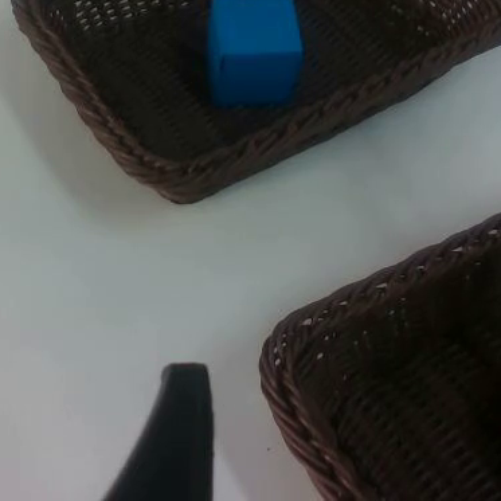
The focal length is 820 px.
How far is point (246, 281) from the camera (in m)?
0.480
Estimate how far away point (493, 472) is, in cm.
41.0
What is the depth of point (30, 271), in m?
0.480
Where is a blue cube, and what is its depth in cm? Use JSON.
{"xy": [254, 36], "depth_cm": 49.5}
